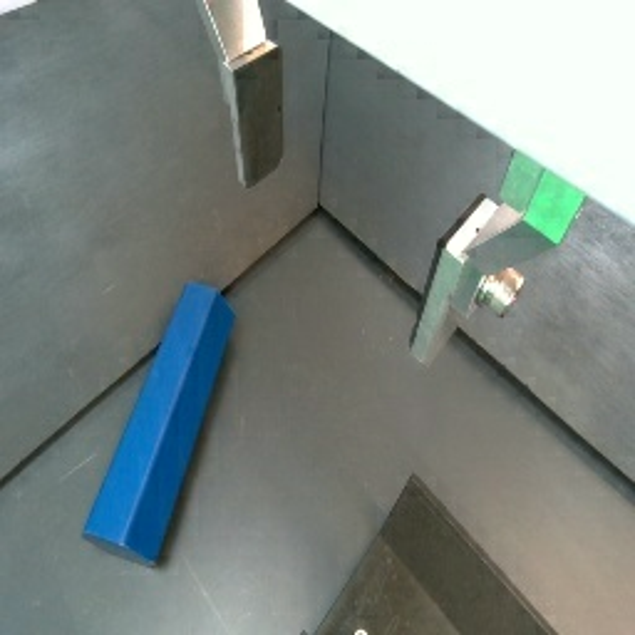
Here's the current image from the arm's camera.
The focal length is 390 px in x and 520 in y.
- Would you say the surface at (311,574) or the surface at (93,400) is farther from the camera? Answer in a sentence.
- The surface at (93,400) is more distant.
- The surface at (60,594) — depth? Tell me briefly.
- Roughly 250 millimeters.
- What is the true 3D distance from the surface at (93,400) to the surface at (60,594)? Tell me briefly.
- Roughly 106 millimeters.
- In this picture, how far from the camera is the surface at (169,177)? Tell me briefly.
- About 328 millimeters.
